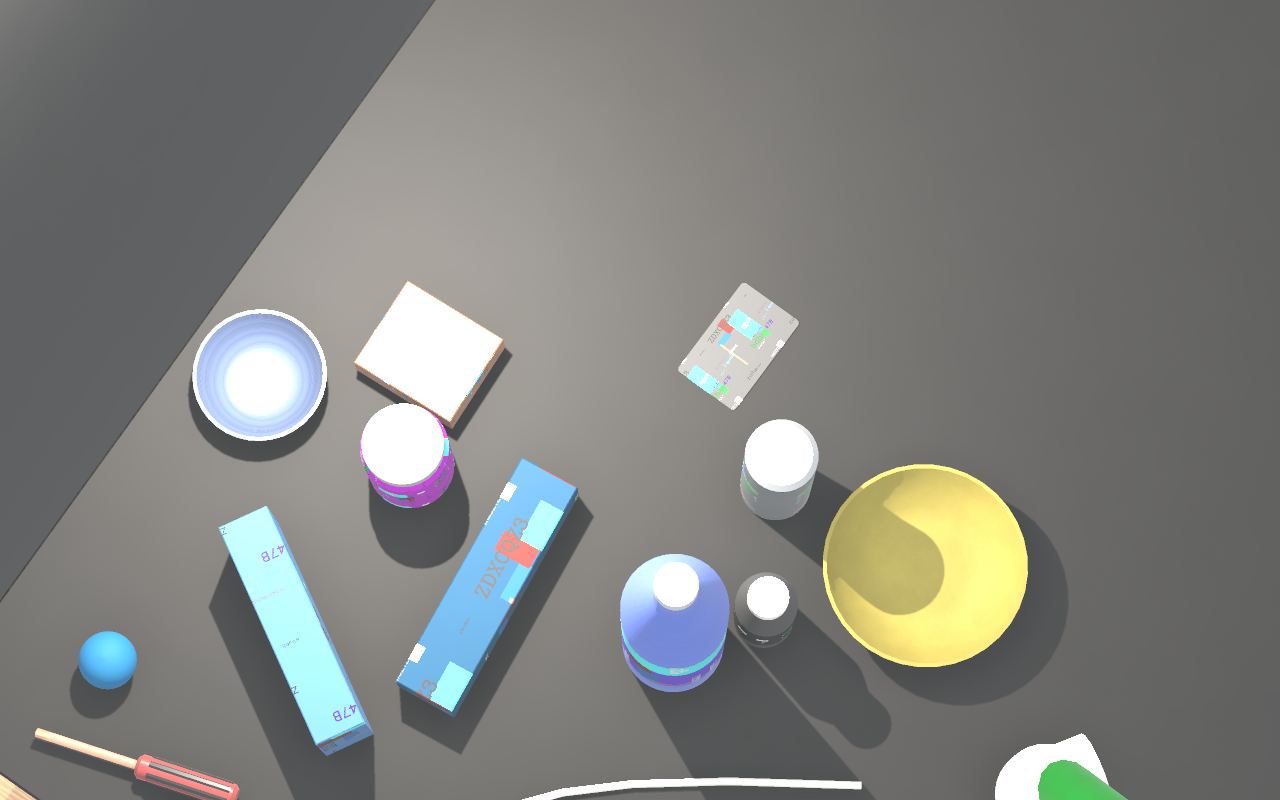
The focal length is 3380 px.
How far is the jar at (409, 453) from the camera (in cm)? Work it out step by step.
Physical size ≈ 6.3 cm
Endpoints: (365, 469), (448, 441)
Size in pixels = sqrt((448 - 365)^2 + (469 - 441)^2) = 88 px
Depth = focal length * physical size / size in pixels = 3380 * 6.3 / 88 = 242.0 cm
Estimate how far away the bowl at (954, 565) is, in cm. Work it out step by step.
Physical size ≈ 15.1 cm
Endpoints: (823, 565), (1027, 565)
Size in pixels = 1027 - 823 = 204 px
Depth = focal length * physical size / size in pixels = 3380 * 15.1 / 204 = 250.2 cm
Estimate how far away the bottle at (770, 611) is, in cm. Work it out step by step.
Physical size ≈ 4.4 cm
Endpoints: (735, 602), (794, 617)
Size in pixels = sqrt((794 - 735)^2 + (617 - 602)^2) = 61 px
Depth = focal length * physical size / size in pixels = 3380 * 4.4 / 61 = 243.8 cm
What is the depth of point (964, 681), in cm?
252.2
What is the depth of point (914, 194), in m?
2.595
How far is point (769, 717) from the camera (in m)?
2.517
